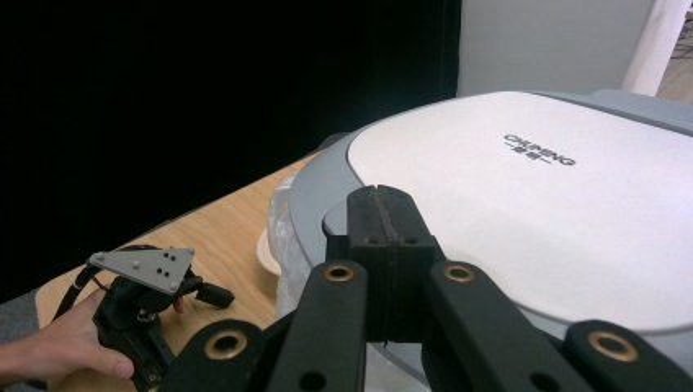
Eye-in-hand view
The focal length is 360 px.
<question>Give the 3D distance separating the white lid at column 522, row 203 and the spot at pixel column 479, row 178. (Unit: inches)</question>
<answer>0.9 inches</answer>
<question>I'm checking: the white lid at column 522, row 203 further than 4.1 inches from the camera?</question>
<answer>yes</answer>
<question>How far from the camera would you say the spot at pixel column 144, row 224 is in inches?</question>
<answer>51.3 inches</answer>
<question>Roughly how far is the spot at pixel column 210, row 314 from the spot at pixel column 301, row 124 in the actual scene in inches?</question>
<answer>46.4 inches</answer>
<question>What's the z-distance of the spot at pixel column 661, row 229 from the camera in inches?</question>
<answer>4.7 inches</answer>
